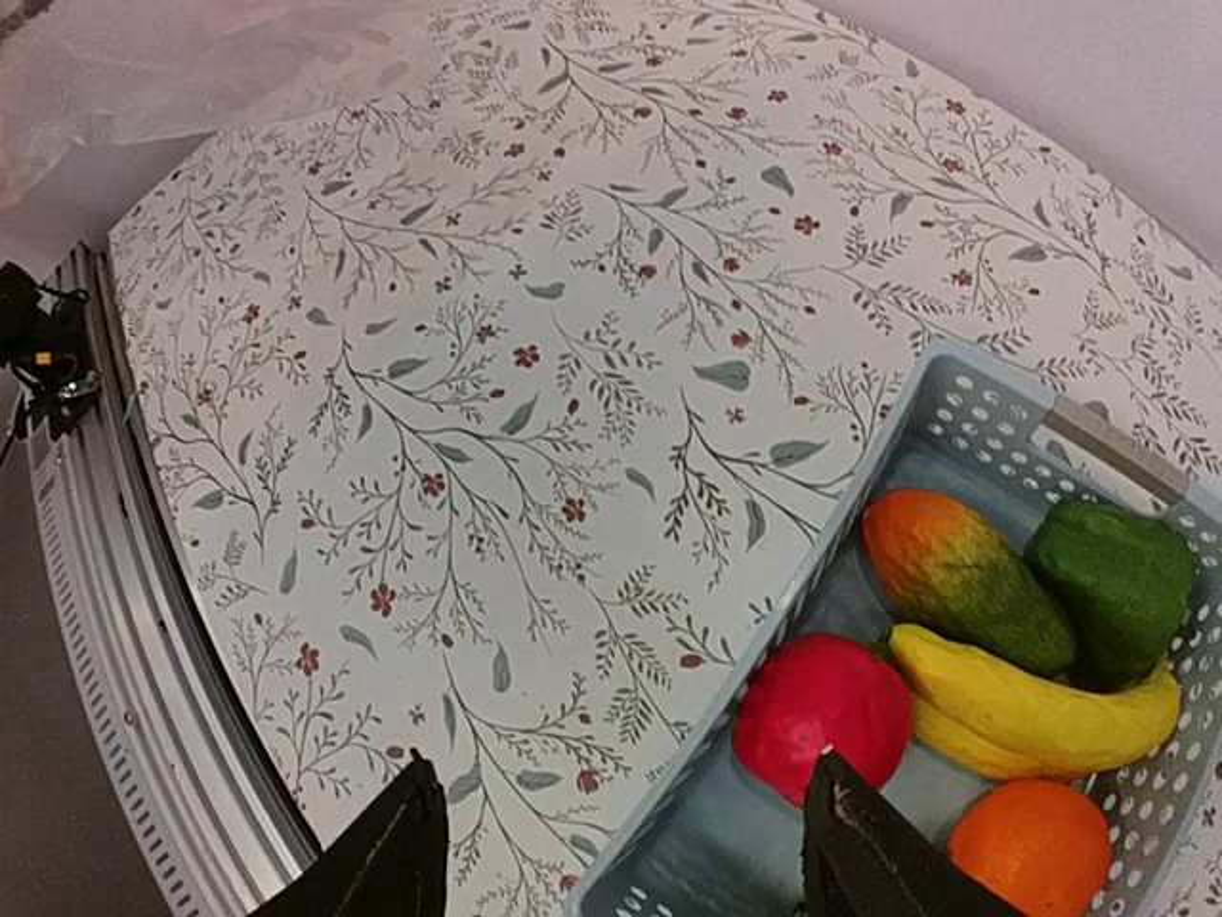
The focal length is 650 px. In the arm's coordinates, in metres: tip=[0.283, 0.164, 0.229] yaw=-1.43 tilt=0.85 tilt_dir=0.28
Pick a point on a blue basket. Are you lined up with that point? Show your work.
Blue basket: pixel (711, 841)
Spot straight below the gripper: (684, 744)
Gap right in the picture: about 0.006 m
Gap up in the picture: about -0.053 m
Picture right, in the arm's axes = (cos(yaw), sin(yaw)) = (cos(-1.43), sin(-1.43)) = (0.140, -0.990)
Picture up, in the arm's axes = (-sin(yaw), cos(yaw)) = (0.990, 0.140)
Move = gap right * picture right + gap up * picture up = 0.006 * (0.140, -0.990) + (-0.053) * (0.990, 0.140) = (-0.052, -0.013) m
New position = tip + move = (0.283, 0.164) + (-0.052, -0.013) = (0.231, 0.151) m
Distance to move = sqrt((-0.052)^2 + (-0.013)^2) = 0.054 m
Lined up (within 0.02 m)? 0.054 >= 0.02, so no
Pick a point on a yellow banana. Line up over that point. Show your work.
Yellow banana: pixel (1075, 730)
Spot straight below the gripper: (684, 744)
Gap right in the picture: about 0.161 m
Gap up in the picture: about -0.017 m, ignoring height (the point only appears above the landing spot because of the viewpoint)
Picture right, in the arm's axes = (cos(yaw), sin(yaw)) = (cos(-1.43), sin(-1.43)) = (0.140, -0.990)
Picture up, in the arm's axes = (-sin(yaw), cos(yaw)) = (0.990, 0.140)
Move = gap right * picture right + gap up * picture up = 0.161 * (0.140, -0.990) + (-0.017) * (0.990, 0.140) = (0.006, -0.162) m
New position = tip + move = (0.283, 0.164) + (0.006, -0.162) = (0.289, 0.002) m
Distance to move = sqrt(0.006^2 + (-0.162)^2) = 0.162 m
Lined up to begin with (within 0.02 m)? 0.162 >= 0.02, so no
